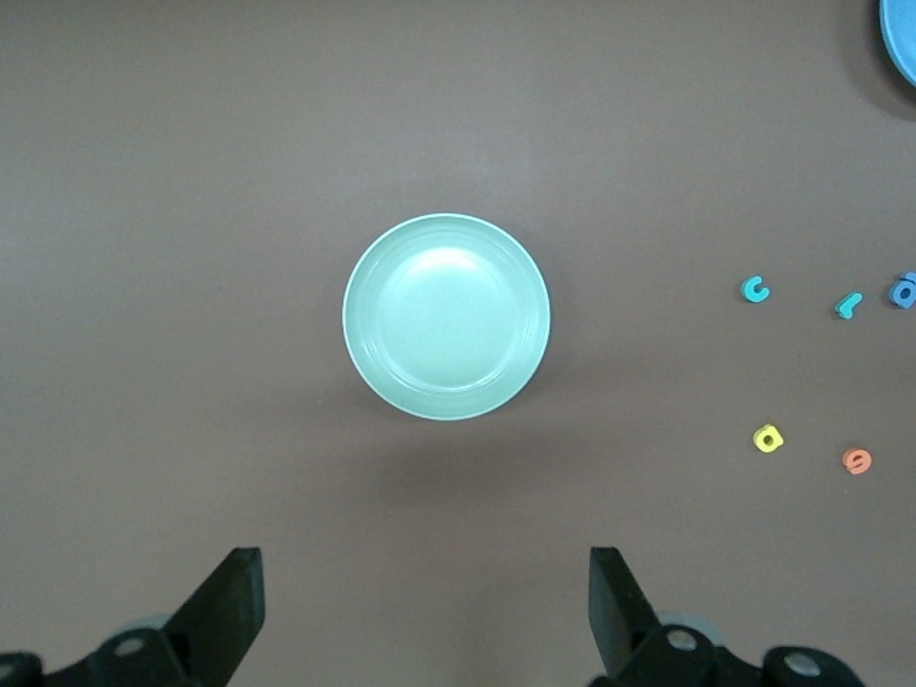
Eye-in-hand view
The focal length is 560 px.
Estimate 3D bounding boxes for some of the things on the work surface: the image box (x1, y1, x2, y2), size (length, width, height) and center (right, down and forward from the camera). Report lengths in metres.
- blue plate: [342, 213, 550, 421], [0.193, 0.193, 0.020], [-0.011, -0.025, 0.544] m

